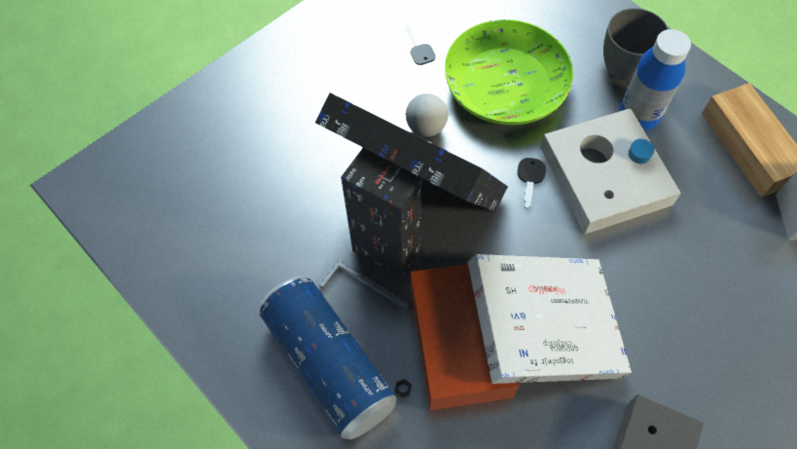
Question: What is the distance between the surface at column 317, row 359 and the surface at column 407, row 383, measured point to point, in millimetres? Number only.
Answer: 84

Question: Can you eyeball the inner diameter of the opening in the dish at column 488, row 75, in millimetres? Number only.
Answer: 127

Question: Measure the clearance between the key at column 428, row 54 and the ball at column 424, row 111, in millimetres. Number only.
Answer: 60

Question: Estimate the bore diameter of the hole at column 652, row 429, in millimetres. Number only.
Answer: 7

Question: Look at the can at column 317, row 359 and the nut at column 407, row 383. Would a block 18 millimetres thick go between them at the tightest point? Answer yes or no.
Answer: no

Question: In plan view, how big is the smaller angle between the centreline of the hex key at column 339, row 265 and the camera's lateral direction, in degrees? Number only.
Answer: 34

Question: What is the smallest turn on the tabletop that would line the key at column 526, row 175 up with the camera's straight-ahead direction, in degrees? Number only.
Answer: 13

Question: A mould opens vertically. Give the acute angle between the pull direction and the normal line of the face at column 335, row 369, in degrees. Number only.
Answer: 6

